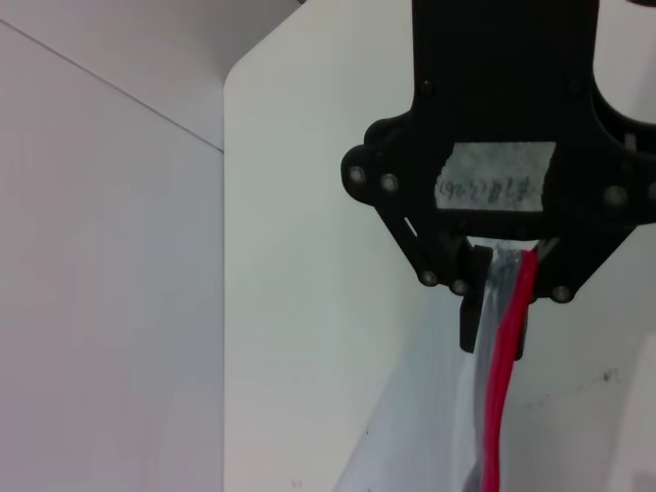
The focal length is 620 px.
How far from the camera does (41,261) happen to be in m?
0.415

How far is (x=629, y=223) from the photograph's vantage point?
12.4 cm

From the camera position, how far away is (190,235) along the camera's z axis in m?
0.514

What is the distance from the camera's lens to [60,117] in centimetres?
45.3

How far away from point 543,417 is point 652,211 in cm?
17.5

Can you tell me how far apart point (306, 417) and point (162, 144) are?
256 mm

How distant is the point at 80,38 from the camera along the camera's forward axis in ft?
1.562

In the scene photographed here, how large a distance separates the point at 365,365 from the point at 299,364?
0.205 feet

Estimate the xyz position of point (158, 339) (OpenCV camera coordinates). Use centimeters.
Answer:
(-12.1, 6.8, 46.6)

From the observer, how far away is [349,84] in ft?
1.432

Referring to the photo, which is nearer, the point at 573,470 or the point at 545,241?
the point at 545,241

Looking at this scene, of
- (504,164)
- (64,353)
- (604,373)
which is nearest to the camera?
(504,164)

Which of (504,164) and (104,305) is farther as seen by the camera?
(104,305)

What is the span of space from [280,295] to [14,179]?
0.634ft

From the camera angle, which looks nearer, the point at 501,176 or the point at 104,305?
the point at 501,176

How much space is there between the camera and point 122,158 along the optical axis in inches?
19.03

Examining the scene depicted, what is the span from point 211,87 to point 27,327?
271mm

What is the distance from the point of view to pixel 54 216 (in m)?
0.430

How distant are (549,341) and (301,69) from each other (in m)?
0.300

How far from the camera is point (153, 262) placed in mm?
480

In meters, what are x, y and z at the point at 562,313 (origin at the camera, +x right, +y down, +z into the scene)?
(0.105, 0.028, 0.274)

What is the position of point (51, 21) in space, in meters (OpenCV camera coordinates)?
(-0.197, -0.167, 0.461)

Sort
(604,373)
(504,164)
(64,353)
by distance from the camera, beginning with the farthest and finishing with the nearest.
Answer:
(64,353)
(604,373)
(504,164)
